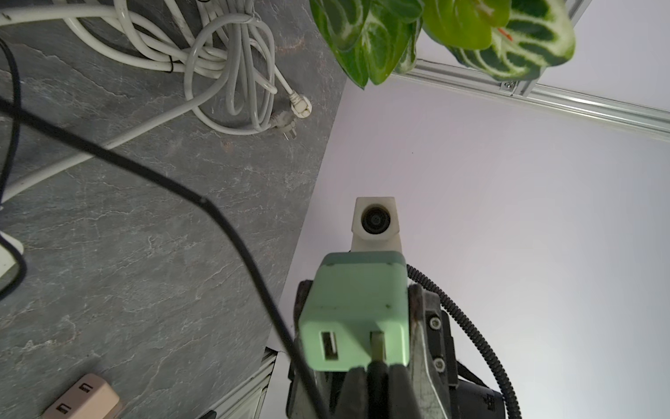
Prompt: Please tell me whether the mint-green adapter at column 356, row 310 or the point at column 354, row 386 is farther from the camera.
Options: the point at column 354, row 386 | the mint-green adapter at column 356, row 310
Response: the mint-green adapter at column 356, row 310

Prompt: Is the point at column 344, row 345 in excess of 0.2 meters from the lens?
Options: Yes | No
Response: No

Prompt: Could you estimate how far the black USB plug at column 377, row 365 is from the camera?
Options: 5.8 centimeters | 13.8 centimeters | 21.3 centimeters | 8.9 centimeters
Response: 8.9 centimeters

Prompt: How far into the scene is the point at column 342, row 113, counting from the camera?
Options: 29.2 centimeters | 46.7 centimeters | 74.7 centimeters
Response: 74.7 centimeters

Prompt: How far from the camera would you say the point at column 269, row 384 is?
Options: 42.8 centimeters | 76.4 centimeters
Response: 76.4 centimeters

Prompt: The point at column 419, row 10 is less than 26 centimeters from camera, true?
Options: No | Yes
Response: Yes

